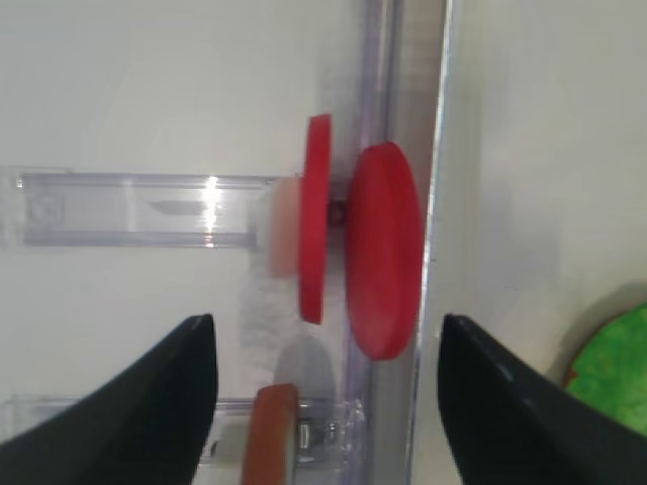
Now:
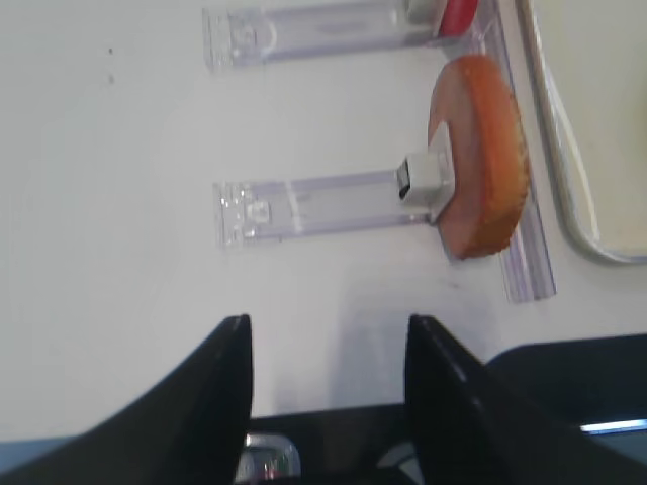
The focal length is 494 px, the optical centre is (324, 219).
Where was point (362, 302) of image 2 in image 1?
out of view
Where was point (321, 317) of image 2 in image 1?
out of view
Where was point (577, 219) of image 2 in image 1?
out of view
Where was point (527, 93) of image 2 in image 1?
hidden
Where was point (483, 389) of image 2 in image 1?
on the gripper
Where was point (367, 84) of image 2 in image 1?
[210, 290]
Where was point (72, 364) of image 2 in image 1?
out of view
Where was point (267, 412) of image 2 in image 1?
out of view
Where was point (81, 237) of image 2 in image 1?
out of view
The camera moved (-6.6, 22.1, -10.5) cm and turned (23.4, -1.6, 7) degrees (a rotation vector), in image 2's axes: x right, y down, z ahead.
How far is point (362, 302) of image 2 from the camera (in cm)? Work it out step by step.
Same point in image 1: out of view, so can't triangulate
Depth ≈ 28.1 cm
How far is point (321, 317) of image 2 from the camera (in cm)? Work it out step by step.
Same point in image 1: out of view, so can't triangulate
Depth ≈ 28.0 cm
